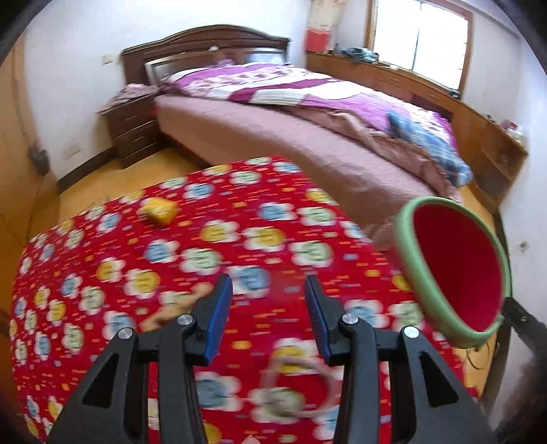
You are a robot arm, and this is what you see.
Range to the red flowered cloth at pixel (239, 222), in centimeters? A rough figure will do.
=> Depth: 25 cm.
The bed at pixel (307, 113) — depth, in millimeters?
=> Somewhere near 779 mm.
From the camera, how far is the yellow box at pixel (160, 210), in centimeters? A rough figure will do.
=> Its depth is about 24 cm.
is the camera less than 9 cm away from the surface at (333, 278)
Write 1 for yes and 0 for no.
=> 0
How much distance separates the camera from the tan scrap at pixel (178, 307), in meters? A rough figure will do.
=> The tan scrap at pixel (178, 307) sits about 0.17 m away.
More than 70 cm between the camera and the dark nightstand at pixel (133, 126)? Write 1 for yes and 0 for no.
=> 1
